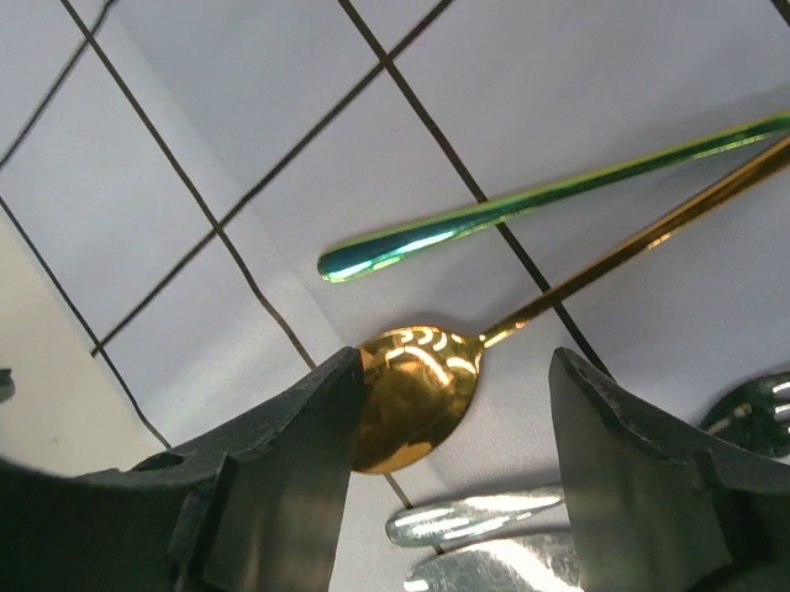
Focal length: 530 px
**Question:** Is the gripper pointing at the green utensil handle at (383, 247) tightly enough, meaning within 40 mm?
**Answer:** Yes

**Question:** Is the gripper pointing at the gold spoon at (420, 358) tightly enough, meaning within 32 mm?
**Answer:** Yes

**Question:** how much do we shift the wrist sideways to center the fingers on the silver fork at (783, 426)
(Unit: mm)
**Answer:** 84 mm to the right

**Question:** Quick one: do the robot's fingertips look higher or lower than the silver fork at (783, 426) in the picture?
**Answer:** Higher

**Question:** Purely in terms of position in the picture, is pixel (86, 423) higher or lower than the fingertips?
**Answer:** Lower

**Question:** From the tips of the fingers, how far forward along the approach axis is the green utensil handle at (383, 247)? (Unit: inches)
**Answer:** Approx. 1.3 in

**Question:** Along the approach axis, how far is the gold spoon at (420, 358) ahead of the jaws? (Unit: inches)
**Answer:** Approx. 0.2 in

